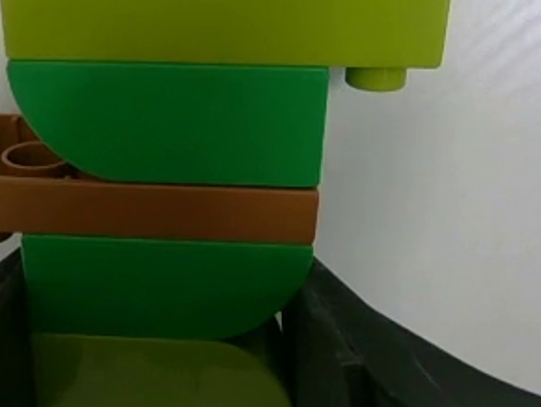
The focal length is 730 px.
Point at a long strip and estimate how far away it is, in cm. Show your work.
Pixel: (165, 124)
Edges: (27, 120), (323, 128)
Span in pixels = √((323 - 27)² + (128 - 120)²) = 296 px
True span ≈ 4.5 cm
Depth = focal length × true span / span in pixels = 730 × 4.5 / 296 = 11.1 cm
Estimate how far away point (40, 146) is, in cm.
13.1
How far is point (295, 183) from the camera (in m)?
0.115
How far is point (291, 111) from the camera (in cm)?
10.9
